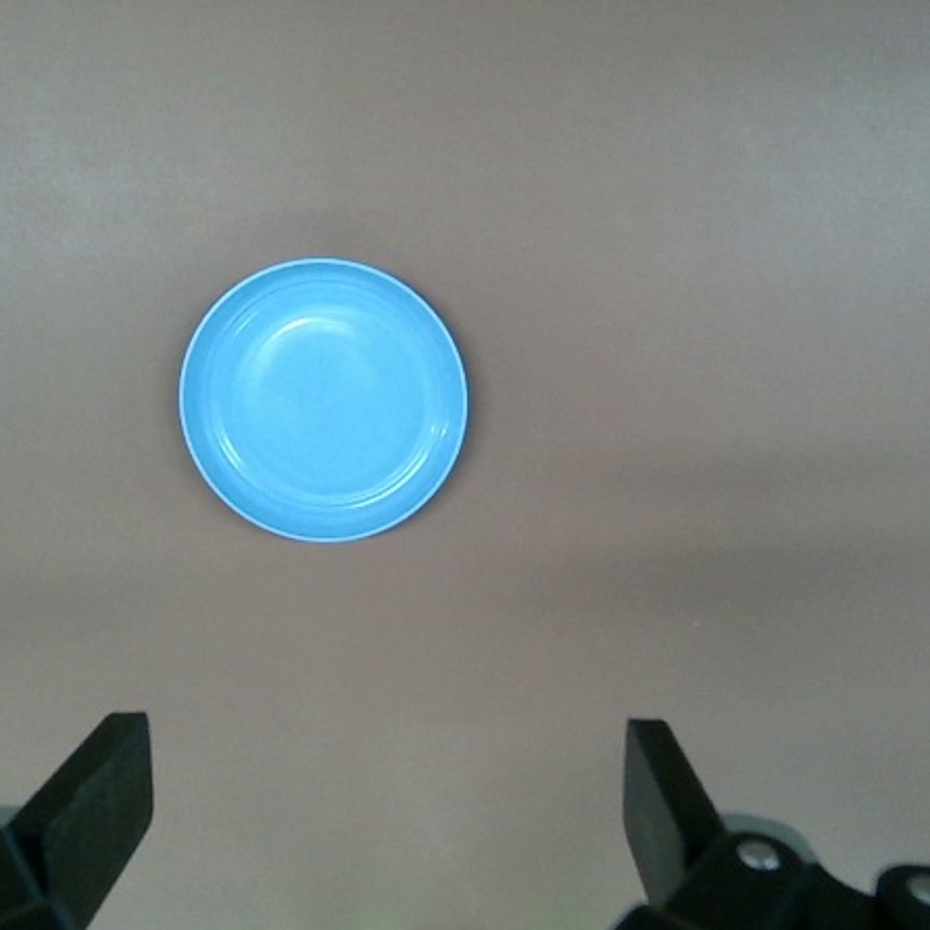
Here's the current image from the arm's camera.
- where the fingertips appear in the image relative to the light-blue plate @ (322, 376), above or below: Below
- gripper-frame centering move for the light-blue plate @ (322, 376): Left by 0.075 metres / up by 0.058 metres
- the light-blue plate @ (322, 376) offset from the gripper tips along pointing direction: 0.420 metres
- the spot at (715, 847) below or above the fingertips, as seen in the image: Below
